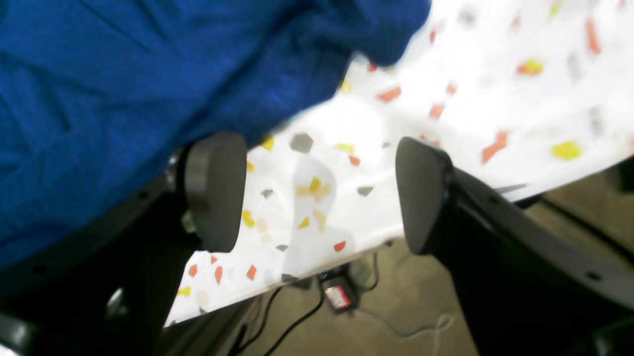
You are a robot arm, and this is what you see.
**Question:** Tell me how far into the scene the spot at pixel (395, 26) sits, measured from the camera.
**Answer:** around 131 millimetres

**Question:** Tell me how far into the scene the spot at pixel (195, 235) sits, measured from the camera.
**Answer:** around 85 millimetres

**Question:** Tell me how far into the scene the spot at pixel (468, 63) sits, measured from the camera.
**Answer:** around 141 millimetres

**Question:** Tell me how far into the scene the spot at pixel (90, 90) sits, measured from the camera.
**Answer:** around 184 millimetres

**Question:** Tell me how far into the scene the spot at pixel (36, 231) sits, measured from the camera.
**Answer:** around 210 millimetres

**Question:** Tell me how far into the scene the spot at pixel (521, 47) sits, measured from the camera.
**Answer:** around 135 millimetres

